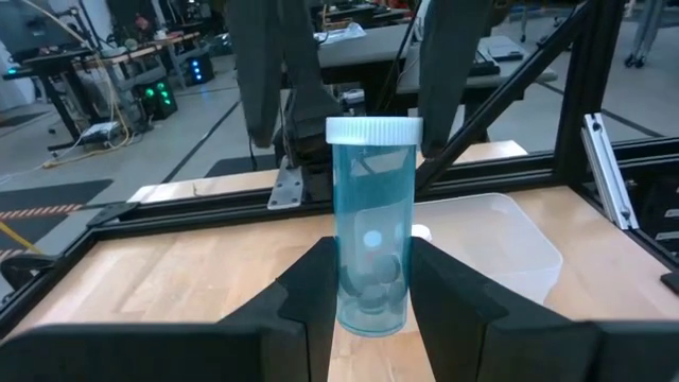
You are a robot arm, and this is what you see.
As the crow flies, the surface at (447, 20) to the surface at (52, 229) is 3013mm.
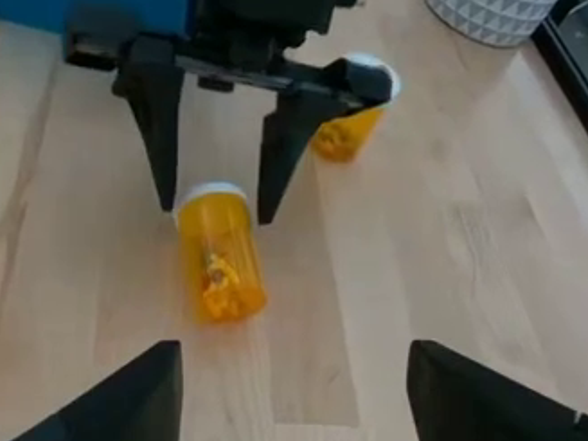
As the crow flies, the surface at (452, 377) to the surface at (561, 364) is 338mm.
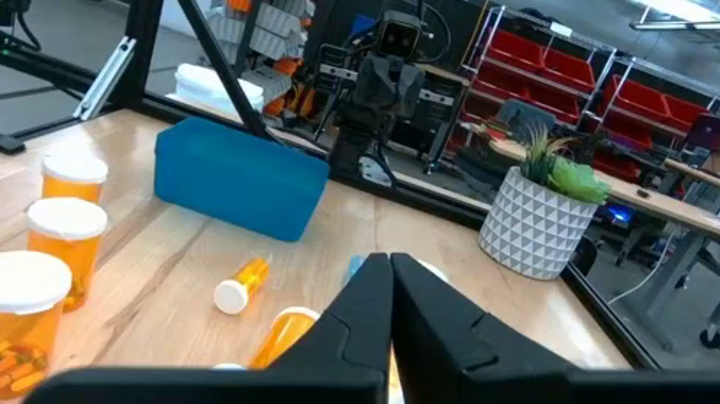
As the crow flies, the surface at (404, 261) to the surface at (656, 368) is 529mm.
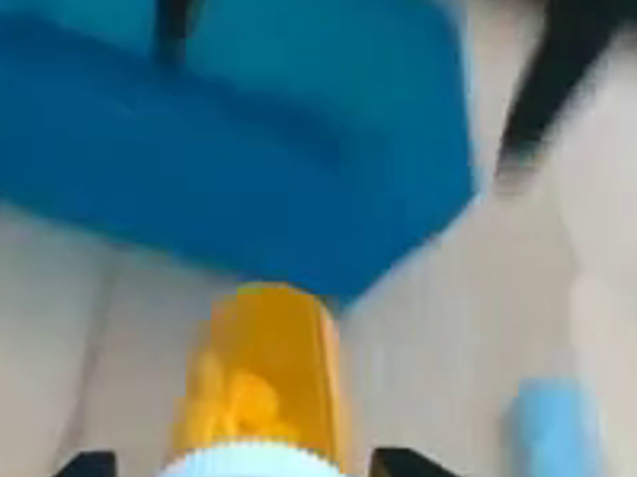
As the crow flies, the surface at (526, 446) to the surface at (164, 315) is 133mm.
